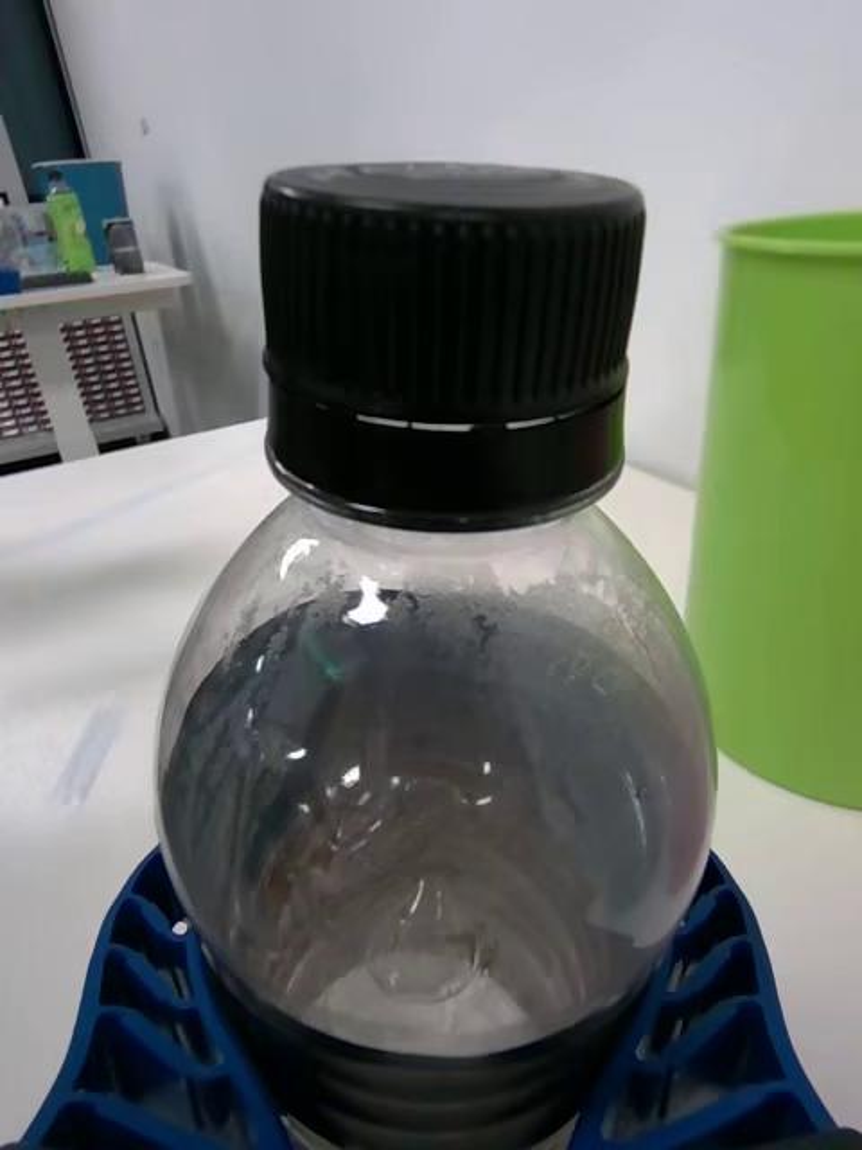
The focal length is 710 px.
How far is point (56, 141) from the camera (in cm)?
273.2
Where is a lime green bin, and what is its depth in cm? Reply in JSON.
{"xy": [776, 565], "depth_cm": 27.2}
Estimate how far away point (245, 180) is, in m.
1.32
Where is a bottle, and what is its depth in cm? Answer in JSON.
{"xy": [72, 241], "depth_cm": 150.2}
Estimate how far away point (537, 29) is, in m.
0.60
